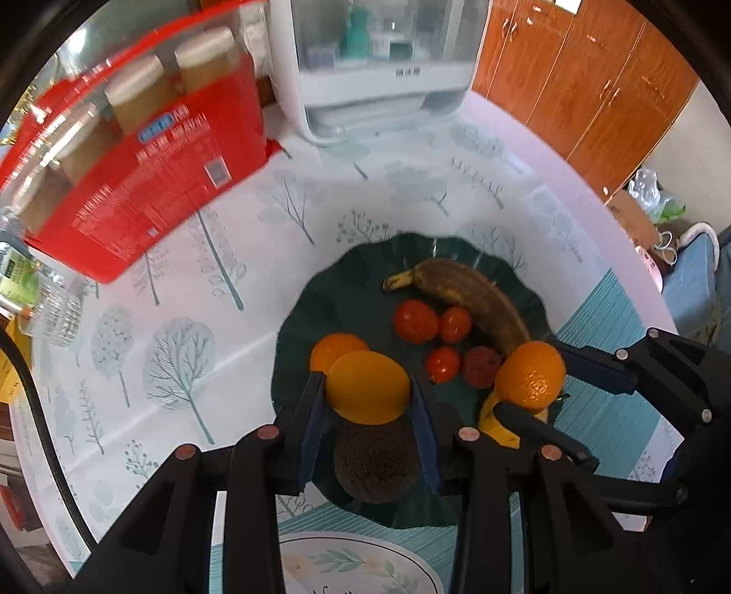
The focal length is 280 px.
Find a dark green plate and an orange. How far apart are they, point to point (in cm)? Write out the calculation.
Dark green plate: at (320, 315), depth ≈ 22.1 cm
Orange: at (368, 387), depth ≈ 10.9 cm
Gap across the image ≈ 4.4 cm
Depth gap = 22.1 - 10.9 = 11.2 cm
Total distance = √(gap across the image² + depth gap²) = √(4.4² + 11.2²) = 12.0 cm
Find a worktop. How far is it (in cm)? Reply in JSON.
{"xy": [183, 293], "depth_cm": 24.5}
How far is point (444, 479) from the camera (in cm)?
6.5
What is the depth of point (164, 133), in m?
0.162
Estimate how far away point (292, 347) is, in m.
0.207
